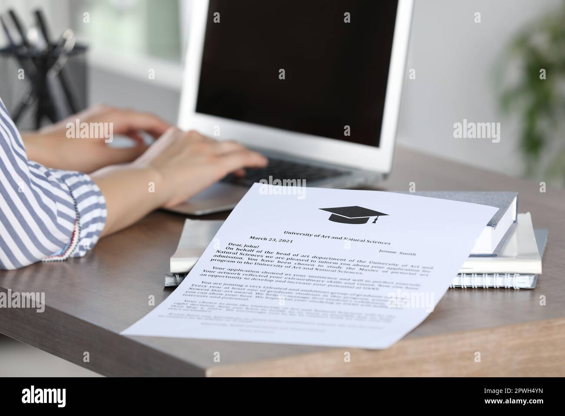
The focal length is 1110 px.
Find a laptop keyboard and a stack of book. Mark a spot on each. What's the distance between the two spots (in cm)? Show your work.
Laptop keyboard: at (284, 172), depth ≈ 105.1 cm
Stack of book: at (481, 267), depth ≈ 74.2 cm
Offset across the image ≈ 15.1 cm
Depth offset = 105.1 - 74.2 = 30.9 cm
Straight-line distance = √(offset across the image² + depth offset²) = √(15.1² + 30.9²) = 34.4 cm
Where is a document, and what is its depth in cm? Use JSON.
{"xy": [322, 268], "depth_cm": 73.2}
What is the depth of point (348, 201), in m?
0.807
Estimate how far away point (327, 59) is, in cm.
105.3
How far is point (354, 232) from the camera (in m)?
0.765
